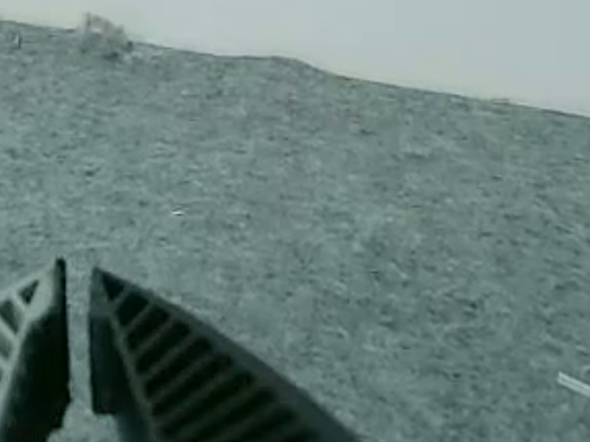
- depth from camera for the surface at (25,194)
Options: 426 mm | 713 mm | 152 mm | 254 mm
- 426 mm
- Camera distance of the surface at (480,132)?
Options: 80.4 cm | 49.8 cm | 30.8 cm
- 49.8 cm
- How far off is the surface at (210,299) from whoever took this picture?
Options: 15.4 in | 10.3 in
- 15.4 in
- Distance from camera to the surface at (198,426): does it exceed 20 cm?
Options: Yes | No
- No
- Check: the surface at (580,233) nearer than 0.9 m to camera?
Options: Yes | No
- Yes
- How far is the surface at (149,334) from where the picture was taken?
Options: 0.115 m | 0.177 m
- 0.115 m
